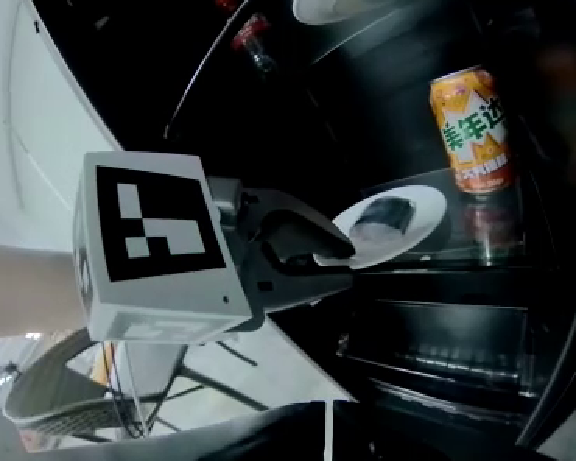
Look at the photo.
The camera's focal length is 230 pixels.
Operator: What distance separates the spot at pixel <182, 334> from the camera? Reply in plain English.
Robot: From the viewpoint of this photo, the spot at pixel <182, 334> is 10.9 centimetres away.
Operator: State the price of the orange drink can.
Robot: Can't tell from the photo.
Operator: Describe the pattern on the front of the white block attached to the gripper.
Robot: A black square with white blocky shapes
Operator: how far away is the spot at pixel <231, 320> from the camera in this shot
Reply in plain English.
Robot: The distance between the lens and the spot at pixel <231, 320> is 10.0 centimetres.
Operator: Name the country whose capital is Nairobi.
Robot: Nairobi is the capital of Kenya.
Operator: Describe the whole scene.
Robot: A gripper with a black-and-white marker block reaches into a dark, shelved space and is at the edge of a white dish with a dark item on it. An orange can with green writing stands nearby on a shelf. Outside, a pale floor and a chair-like object can be seen.
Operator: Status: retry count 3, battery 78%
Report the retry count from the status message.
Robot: 3
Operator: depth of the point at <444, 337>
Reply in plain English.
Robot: The distance from the camera to the point at <444, 337> is 35.6 centimetres.
